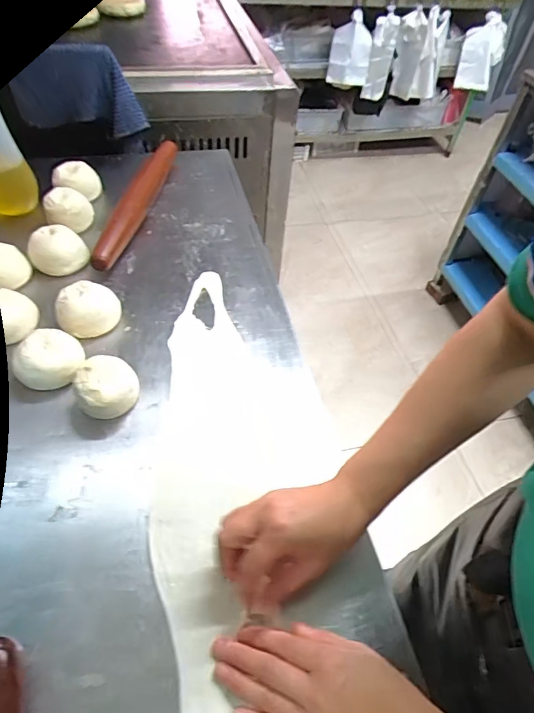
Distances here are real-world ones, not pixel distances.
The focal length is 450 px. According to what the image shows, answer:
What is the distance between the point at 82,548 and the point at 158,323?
0.289 m

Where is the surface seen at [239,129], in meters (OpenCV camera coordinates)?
(-0.060, -0.506, 1.003)

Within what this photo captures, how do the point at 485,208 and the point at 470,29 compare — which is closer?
the point at 485,208

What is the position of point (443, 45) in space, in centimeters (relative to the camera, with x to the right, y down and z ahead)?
(86.3, -152.1, 220.0)

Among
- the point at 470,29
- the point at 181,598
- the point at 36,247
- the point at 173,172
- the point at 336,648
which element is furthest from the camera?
the point at 470,29

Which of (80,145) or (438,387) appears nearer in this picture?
(438,387)

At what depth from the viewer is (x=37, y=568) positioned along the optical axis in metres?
0.409

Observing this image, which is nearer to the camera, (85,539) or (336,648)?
(336,648)

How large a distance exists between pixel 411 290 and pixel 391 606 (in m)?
1.747

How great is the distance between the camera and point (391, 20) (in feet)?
7.169

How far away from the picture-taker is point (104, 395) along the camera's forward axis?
473mm

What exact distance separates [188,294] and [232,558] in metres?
0.378

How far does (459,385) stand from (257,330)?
30.1cm

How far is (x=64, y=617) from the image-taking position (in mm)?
380

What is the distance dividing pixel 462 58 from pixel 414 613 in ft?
8.786

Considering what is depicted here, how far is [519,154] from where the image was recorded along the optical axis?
1.444m

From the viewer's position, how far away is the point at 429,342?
175.8 centimetres

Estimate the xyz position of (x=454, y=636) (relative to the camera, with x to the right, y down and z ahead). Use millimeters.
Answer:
(181, 270, 435)

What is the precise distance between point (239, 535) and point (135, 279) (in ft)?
1.399

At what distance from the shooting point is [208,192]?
2.688 feet

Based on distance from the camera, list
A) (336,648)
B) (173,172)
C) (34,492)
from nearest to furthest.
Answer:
(336,648), (34,492), (173,172)

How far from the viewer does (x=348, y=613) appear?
0.397 metres

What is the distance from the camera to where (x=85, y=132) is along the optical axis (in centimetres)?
89.5
